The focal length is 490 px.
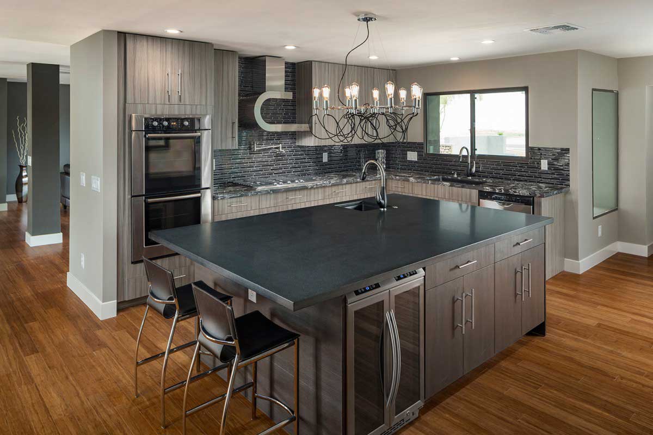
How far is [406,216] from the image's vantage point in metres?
3.54

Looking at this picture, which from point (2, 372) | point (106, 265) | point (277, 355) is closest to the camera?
point (277, 355)

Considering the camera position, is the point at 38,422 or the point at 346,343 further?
the point at 38,422

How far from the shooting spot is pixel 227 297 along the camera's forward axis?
8.98 feet

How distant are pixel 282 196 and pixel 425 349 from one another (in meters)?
2.96

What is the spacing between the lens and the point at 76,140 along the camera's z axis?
14.7ft

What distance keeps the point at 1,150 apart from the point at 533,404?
30.8 ft

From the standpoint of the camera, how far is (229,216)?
486cm

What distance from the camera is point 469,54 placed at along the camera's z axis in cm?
521

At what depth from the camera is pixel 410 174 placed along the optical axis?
632 cm

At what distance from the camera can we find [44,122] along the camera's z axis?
628 cm

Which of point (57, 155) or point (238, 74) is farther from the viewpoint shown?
point (57, 155)

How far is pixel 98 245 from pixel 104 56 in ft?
4.97

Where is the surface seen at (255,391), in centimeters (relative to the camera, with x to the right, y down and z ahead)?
(-39, 96, 272)

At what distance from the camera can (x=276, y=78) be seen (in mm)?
5414

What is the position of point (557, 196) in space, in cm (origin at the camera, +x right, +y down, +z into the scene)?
(236, -21, 503)

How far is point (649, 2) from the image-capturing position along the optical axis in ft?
9.96

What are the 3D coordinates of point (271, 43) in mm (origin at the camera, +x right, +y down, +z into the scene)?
(-506, -1591, 4508)

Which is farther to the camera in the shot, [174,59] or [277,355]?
[174,59]

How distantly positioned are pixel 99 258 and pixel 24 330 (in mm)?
761

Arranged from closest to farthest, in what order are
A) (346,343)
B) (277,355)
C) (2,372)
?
(346,343)
(277,355)
(2,372)

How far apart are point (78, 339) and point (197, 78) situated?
92.3 inches

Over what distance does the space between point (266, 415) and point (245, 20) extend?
265cm
